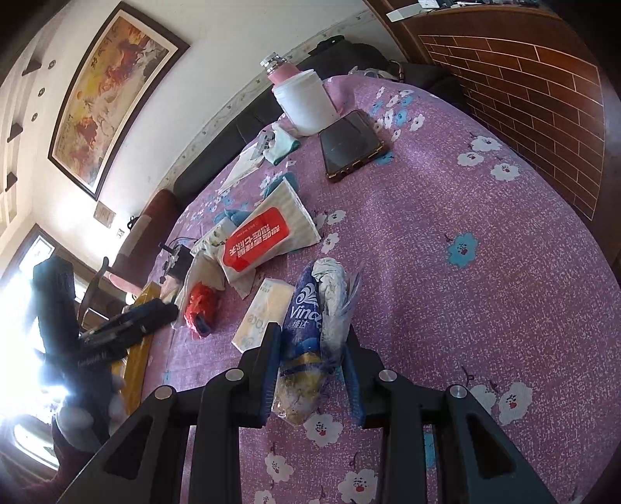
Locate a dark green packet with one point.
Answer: I can't tell, because I don't see any dark green packet.
Locate a red-labelled tissue pack and estimate the distance from the camera (centimeters).
Answer: <268, 237>, 22.9 centimetres
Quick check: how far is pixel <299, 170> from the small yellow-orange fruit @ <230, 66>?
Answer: There isn't a small yellow-orange fruit in this view.
Guess how far the phone is from the lens.
Answer: That's 26.2 centimetres.
Tell me the distance between pixel <437, 384> and the purple floral tablecloth @ <485, 291>.
Answer: Roughly 5.5 centimetres in a straight line.
